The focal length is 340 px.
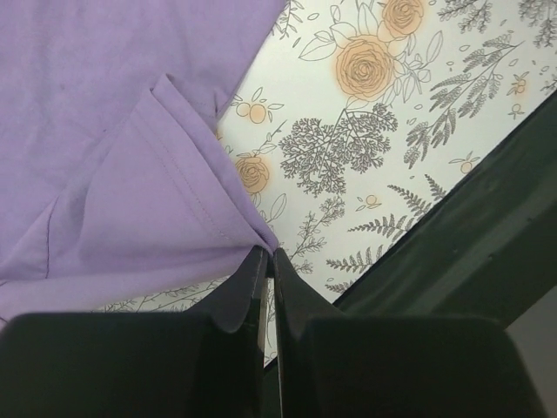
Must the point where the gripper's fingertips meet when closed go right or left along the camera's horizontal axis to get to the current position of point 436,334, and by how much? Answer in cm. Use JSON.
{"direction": "right", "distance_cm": 1.6}

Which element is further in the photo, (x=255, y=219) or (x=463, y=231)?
(x=463, y=231)

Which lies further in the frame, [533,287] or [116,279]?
[533,287]

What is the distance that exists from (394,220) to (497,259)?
3.61 inches

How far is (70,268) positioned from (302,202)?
6.71 inches

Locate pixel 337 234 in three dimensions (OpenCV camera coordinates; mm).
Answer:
(49, 17, 254)

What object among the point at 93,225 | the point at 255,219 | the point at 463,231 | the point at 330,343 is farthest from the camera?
the point at 463,231

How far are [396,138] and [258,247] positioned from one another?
15.2 centimetres

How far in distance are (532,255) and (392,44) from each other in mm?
196

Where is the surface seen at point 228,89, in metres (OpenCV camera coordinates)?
(-0.029, -0.082, 0.226)

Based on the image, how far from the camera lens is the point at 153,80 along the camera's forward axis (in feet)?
0.730

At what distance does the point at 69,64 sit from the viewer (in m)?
0.218

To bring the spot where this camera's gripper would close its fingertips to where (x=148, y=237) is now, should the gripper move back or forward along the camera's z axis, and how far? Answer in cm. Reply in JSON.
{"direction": "forward", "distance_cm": 6.6}

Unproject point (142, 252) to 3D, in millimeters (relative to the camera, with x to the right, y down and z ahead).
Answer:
(-84, 26, 221)

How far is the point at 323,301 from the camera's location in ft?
0.282

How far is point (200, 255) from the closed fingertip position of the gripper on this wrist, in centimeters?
8.2

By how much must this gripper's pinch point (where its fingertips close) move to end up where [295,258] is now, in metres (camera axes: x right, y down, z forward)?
(0.019, 0.017, 0.108)

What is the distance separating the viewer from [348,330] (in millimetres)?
31

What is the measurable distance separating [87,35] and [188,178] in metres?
0.112

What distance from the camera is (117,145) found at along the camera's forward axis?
0.741ft

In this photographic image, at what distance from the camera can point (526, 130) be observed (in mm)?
243

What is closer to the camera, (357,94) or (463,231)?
(357,94)

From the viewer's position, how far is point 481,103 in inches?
9.33

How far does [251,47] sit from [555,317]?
321 millimetres

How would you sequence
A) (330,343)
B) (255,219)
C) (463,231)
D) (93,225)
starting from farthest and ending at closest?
(463,231) > (93,225) > (255,219) > (330,343)

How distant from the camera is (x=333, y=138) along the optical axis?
0.238 m

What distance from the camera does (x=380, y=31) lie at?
223 millimetres
